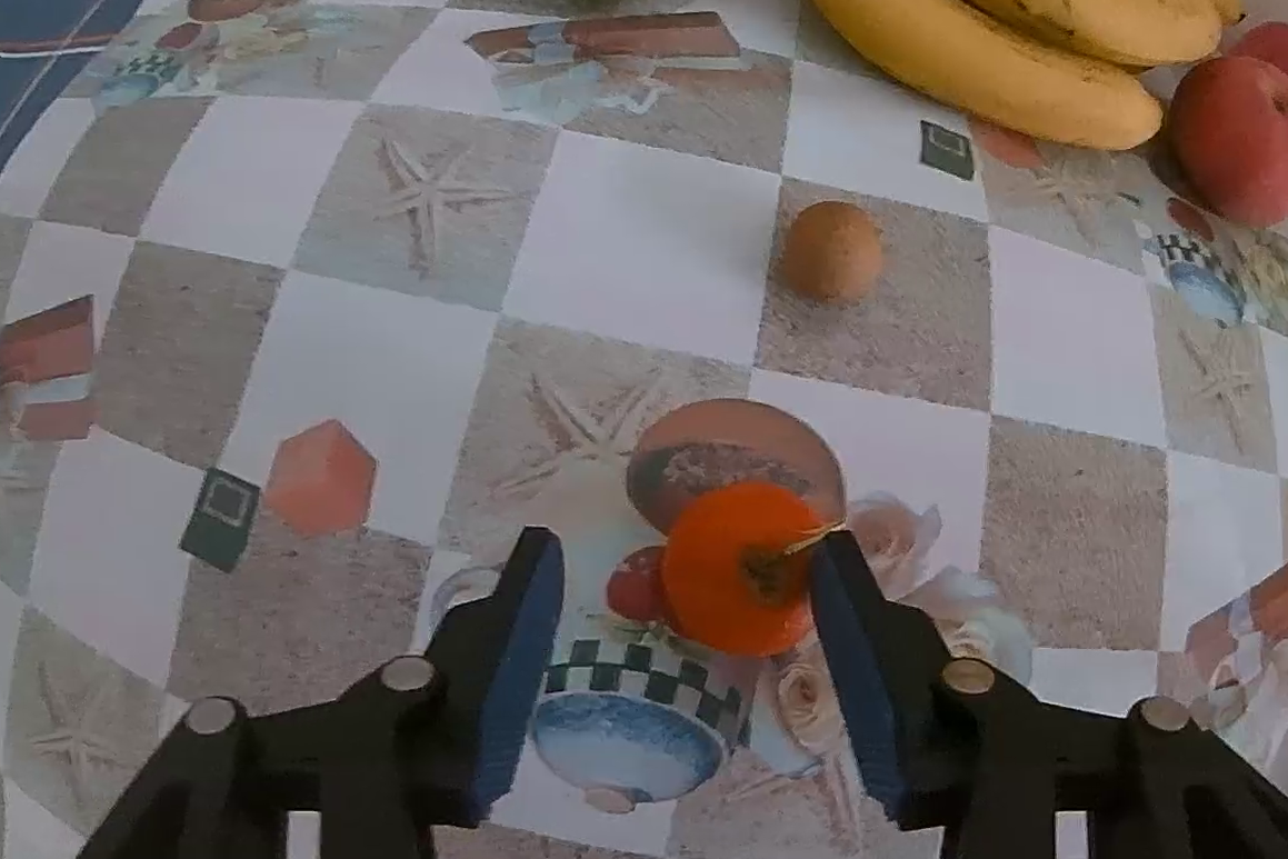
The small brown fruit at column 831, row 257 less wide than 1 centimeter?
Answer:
no
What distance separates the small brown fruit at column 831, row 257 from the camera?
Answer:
approx. 16.5 centimeters
